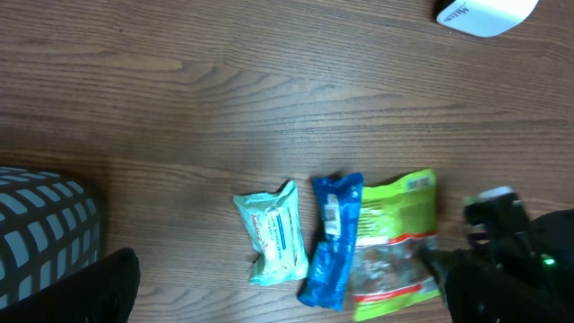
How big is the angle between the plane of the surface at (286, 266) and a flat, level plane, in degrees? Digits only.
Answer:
21
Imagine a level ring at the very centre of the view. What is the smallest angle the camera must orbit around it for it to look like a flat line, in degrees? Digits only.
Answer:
79
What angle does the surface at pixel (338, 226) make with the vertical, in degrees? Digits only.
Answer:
80
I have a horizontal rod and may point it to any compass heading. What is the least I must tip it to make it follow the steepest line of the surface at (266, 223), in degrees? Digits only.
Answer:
4
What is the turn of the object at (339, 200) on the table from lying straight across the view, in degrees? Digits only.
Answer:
83
